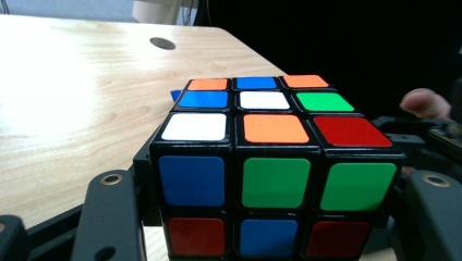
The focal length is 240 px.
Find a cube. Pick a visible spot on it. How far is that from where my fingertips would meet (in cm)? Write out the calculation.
Where the fingertips would meet: pixel (251, 134), depth: about 11.2 cm
Cube: pixel (272, 163), depth: about 6.2 cm
Forward = object depth - fingertip depth = 6.2 - 11.2 = -5.0 cm
Right of the fingertips: about 0.1 cm
Down from the fingertips: about 0.7 cm
Total distance = sqrt(forward^2 + right^2 + down^2) = sqrt((-5.0)^2 + 0.1^2 + 0.7^2) = 5.0 cm
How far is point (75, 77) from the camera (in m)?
0.29
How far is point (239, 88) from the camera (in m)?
0.09
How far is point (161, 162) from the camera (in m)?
0.06
